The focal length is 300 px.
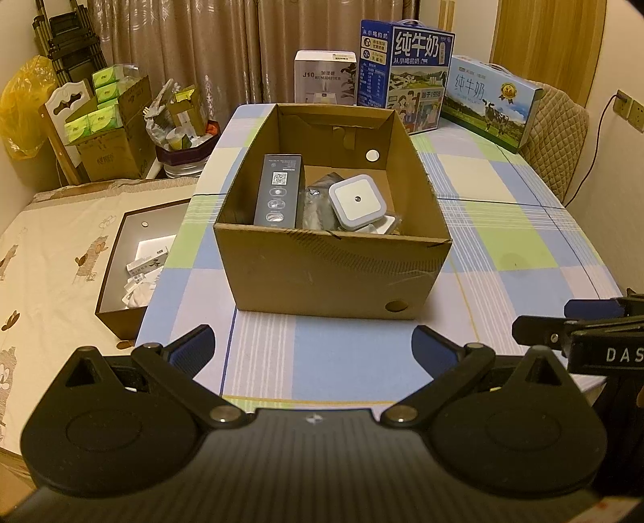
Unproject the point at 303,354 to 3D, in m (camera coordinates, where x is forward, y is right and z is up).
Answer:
(0.308, -0.012, -0.106)

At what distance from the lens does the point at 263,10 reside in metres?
1.141

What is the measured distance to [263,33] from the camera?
1.243 meters

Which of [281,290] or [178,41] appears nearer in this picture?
[281,290]

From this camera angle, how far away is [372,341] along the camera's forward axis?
0.320 m

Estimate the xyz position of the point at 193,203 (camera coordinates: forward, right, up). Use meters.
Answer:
(0.490, -0.210, 0.089)

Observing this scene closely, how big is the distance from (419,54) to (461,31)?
57.6 centimetres

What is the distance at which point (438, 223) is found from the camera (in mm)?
275

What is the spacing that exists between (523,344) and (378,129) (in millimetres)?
443

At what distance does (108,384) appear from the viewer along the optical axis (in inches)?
2.41

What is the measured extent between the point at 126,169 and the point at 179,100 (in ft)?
1.182

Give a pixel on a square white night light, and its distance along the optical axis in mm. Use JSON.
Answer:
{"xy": [356, 199], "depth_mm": 383}

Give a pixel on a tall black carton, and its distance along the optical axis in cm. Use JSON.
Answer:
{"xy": [280, 189], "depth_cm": 31.0}

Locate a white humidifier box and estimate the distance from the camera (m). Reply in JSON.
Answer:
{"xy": [322, 77], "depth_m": 0.570}

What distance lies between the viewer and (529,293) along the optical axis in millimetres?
359

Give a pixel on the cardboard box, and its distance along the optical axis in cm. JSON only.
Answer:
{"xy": [334, 270], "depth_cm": 27.7}

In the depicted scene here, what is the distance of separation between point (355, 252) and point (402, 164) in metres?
0.232

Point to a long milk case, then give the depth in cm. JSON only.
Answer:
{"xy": [491, 101], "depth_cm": 63.2}

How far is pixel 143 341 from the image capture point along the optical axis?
307 millimetres

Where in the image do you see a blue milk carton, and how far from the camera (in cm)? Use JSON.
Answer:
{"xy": [407, 68], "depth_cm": 53.1}

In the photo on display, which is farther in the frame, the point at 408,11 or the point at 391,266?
the point at 408,11

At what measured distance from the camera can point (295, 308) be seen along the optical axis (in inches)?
12.89

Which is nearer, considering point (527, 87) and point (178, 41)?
point (527, 87)
